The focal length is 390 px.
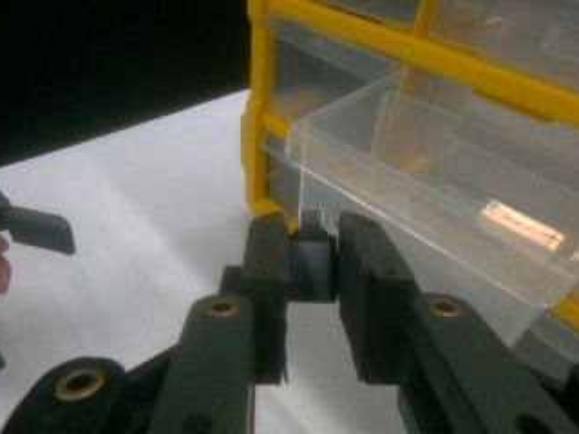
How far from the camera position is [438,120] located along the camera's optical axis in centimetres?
20.7

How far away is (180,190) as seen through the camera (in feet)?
1.43

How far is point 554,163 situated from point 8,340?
377mm

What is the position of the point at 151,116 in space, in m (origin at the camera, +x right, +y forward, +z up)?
(-0.200, 0.560, 0.145)

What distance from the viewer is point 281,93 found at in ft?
1.06

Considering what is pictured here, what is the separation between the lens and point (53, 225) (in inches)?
8.66

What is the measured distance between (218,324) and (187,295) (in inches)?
11.19

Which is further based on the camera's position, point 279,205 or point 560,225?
point 279,205

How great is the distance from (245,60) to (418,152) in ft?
1.55

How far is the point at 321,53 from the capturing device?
25.7 cm

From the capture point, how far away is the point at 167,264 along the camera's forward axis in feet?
1.17

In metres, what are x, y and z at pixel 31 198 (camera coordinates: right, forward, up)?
(-0.276, 0.407, 0.020)

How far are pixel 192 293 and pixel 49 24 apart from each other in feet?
1.12

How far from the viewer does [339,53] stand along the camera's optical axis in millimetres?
249

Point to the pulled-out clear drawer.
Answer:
(474, 192)

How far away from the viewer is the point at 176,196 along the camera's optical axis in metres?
0.43

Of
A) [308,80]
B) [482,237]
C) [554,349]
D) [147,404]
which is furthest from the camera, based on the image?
[308,80]

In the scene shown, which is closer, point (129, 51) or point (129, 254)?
point (129, 254)
